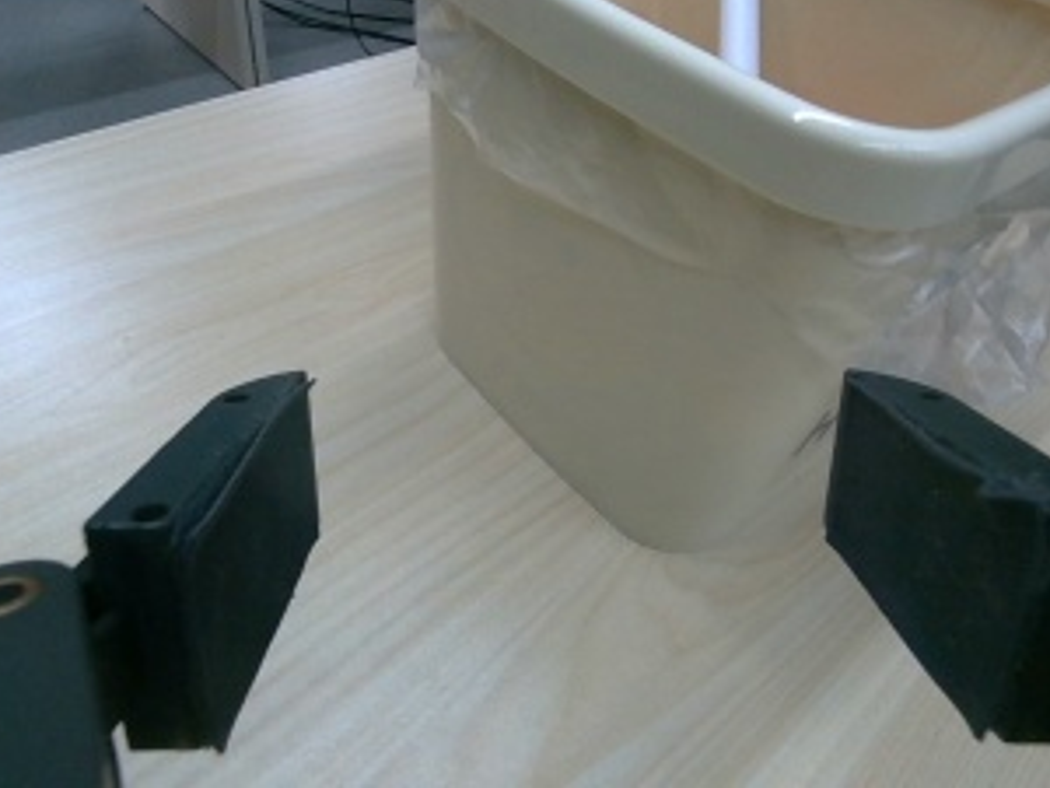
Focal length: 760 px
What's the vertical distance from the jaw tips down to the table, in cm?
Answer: The tips are 12.4 centimeters up.
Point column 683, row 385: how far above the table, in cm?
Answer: It's 7.3 centimeters up.
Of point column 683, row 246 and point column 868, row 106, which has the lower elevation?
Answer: It's point column 868, row 106.
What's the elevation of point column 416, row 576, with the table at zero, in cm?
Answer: Its height is 0.0 centimeters.
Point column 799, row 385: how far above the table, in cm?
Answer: It's 8.5 centimeters up.
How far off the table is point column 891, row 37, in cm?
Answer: It's 11.7 centimeters up.
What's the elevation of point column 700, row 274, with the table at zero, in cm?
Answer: Its height is 10.8 centimeters.
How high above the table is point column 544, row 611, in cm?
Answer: Its height is 0.0 centimeters.
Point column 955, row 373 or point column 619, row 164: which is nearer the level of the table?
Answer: It's point column 955, row 373.
